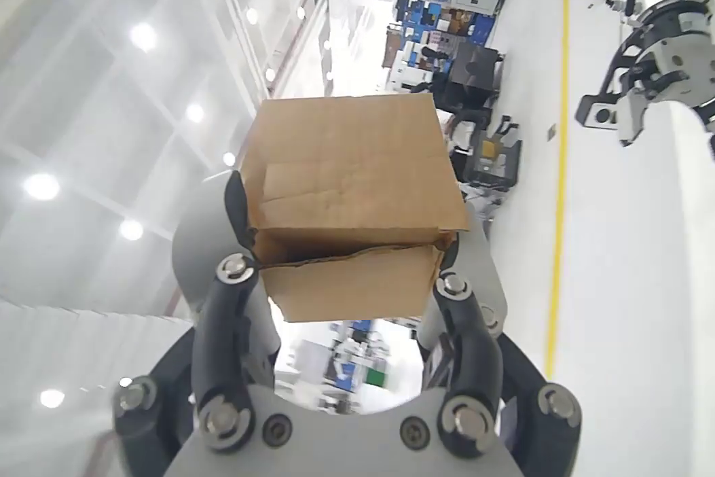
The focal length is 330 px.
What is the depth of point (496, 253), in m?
3.030
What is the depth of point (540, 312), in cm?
204.4
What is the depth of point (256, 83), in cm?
762.5
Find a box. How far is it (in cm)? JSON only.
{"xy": [358, 208], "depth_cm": 11.0}
